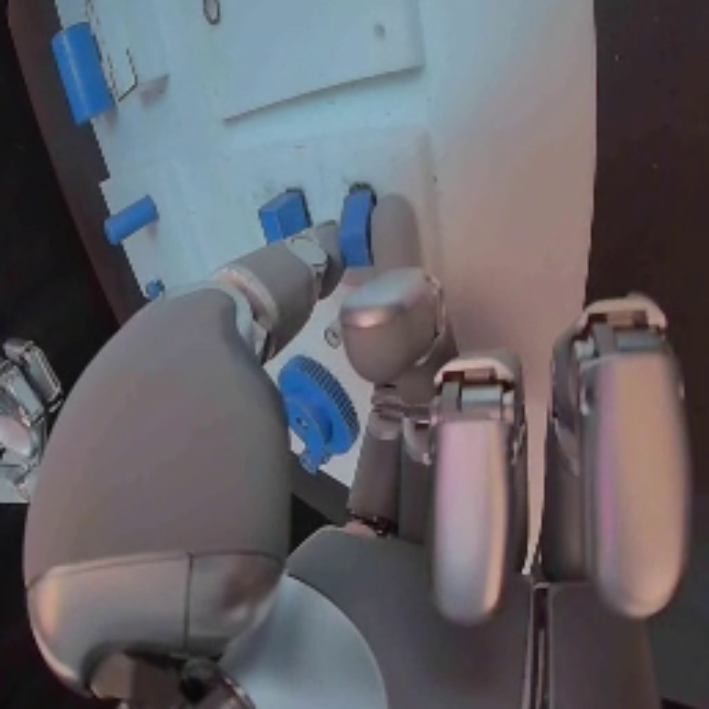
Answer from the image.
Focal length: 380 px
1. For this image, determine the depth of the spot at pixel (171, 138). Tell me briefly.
The depth of the spot at pixel (171, 138) is 20.6 centimeters.
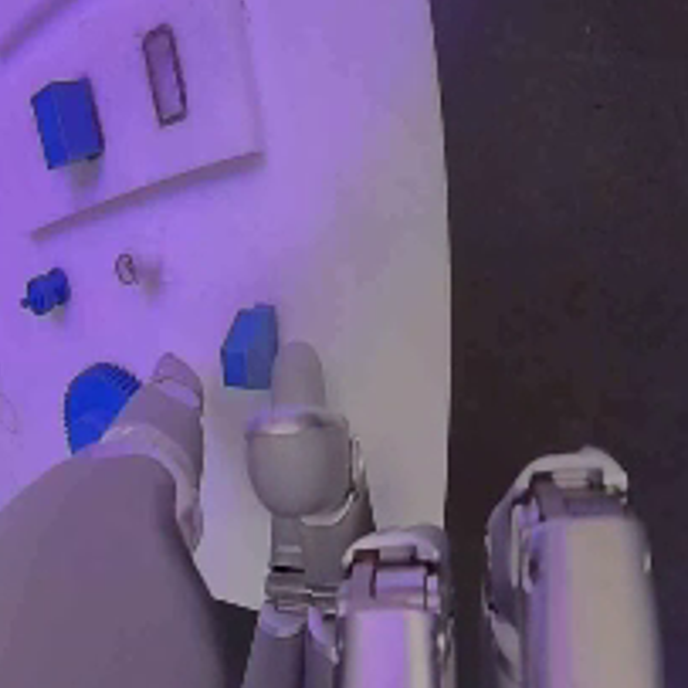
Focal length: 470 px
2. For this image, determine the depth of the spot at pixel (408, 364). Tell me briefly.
The depth of the spot at pixel (408, 364) is 15.6 centimeters.
